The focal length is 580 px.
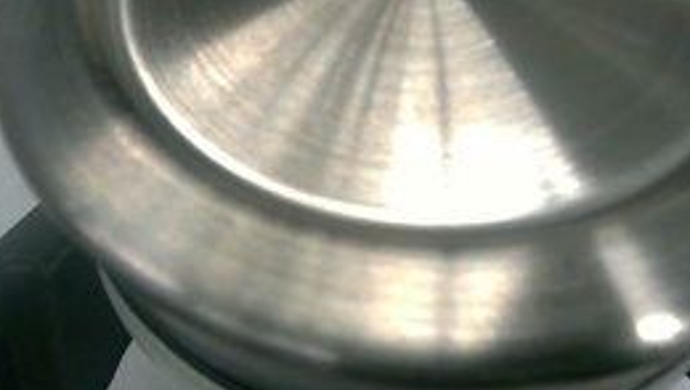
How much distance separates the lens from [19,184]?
0.16 metres

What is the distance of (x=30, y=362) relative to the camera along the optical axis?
70mm

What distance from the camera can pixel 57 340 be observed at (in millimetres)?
69

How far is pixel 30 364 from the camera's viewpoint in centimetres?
7.0
